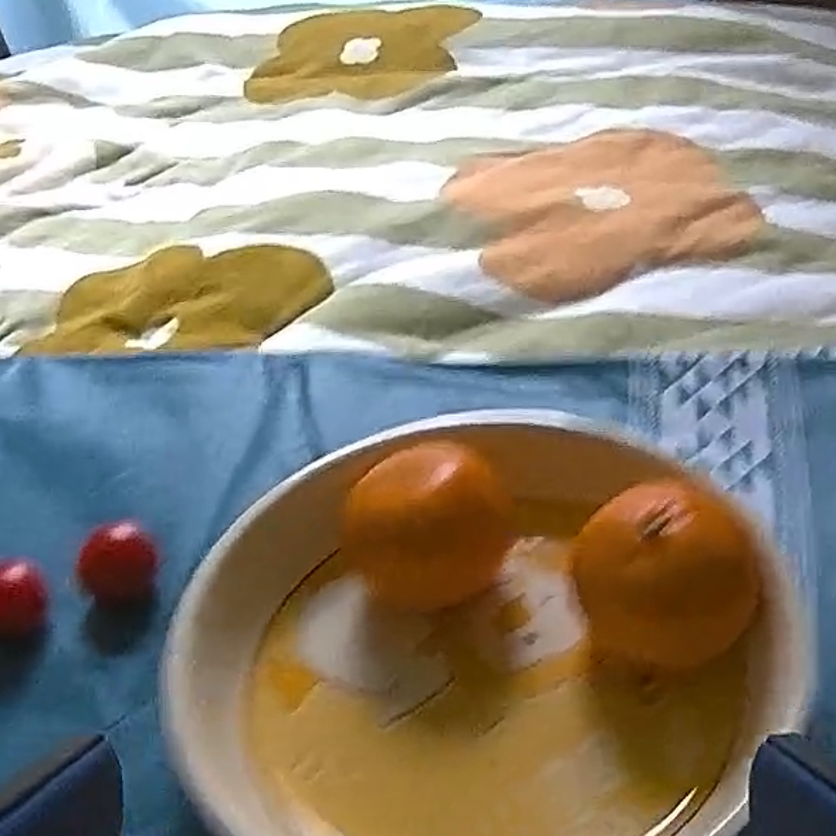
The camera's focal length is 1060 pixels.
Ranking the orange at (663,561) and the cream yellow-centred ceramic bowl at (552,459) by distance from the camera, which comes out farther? The cream yellow-centred ceramic bowl.
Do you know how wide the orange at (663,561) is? 57 mm.
